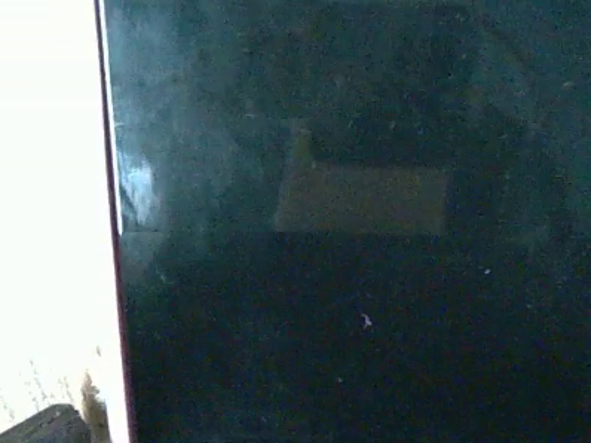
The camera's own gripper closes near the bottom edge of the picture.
<question>whats the distance to the phone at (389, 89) from the gripper fingers
[meters] Digits only.</question>
<answer>0.057</answer>
